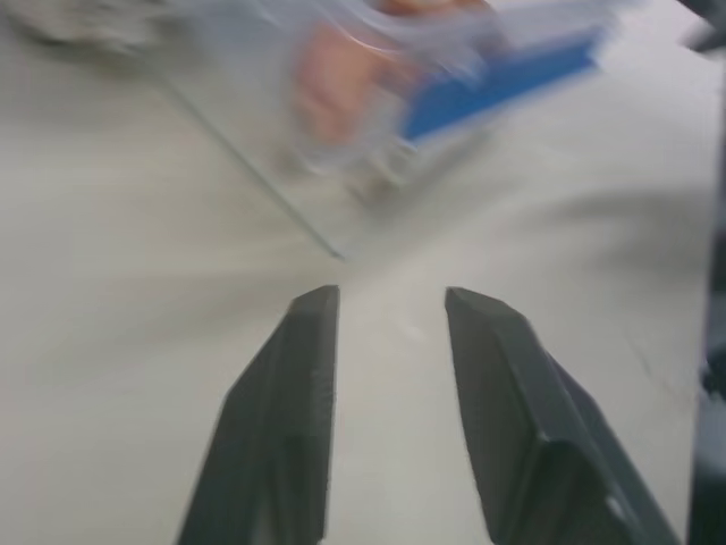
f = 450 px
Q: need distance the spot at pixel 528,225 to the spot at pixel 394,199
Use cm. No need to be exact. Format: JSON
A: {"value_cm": 7}
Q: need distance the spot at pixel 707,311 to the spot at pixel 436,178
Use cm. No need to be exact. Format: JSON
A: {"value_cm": 17}
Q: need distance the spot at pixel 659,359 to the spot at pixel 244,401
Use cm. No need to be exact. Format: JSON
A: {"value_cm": 22}
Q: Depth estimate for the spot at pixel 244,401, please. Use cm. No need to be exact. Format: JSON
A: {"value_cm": 6}
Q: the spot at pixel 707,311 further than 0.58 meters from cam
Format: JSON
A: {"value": false}
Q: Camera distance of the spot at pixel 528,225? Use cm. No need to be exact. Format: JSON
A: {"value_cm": 23}
